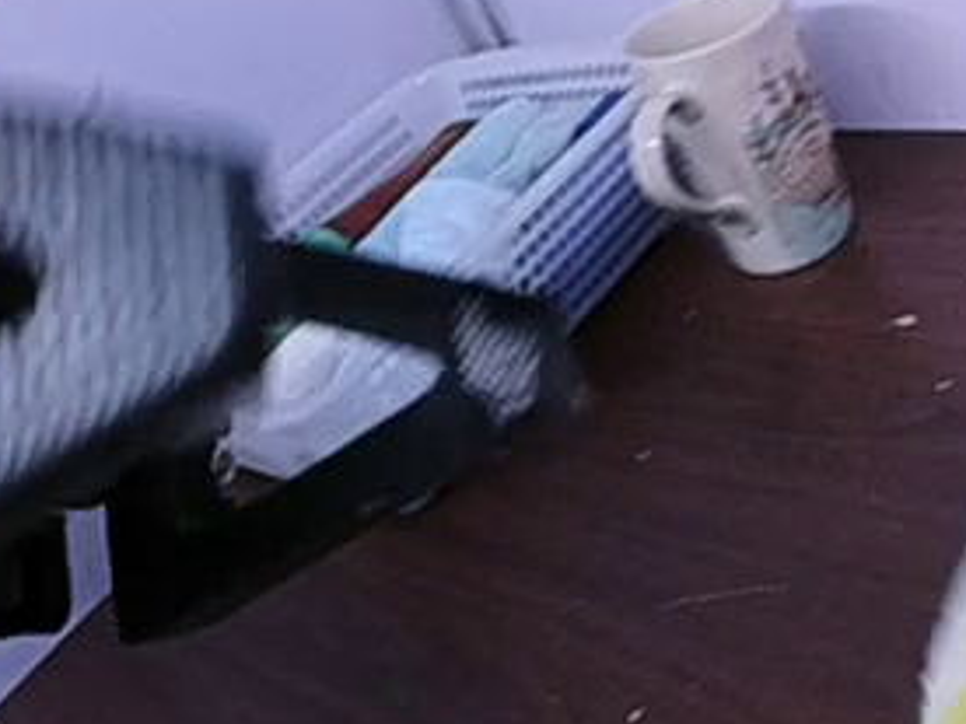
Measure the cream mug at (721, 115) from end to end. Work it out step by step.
Actual size ≈ 15.4 cm
Opposite edges: (683, 2), (773, 270)
Size in pixels = √((773 - 683)² + (270 - 2)²) = 283 px
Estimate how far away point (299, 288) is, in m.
0.155
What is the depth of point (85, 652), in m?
0.643
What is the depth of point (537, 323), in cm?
15.0
